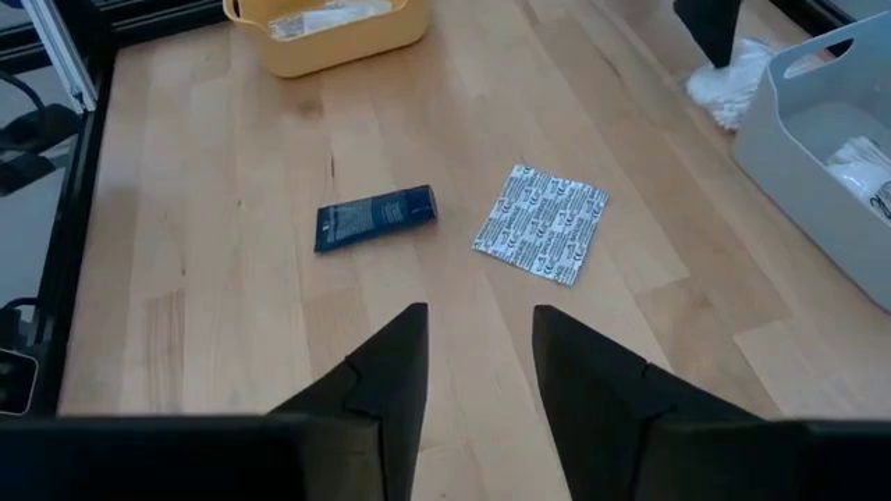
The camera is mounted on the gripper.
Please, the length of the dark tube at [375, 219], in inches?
4.0 in.

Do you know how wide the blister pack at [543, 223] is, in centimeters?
8.0 cm.

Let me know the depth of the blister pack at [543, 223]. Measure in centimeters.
36.0 cm.

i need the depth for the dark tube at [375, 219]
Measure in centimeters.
35.8 cm.

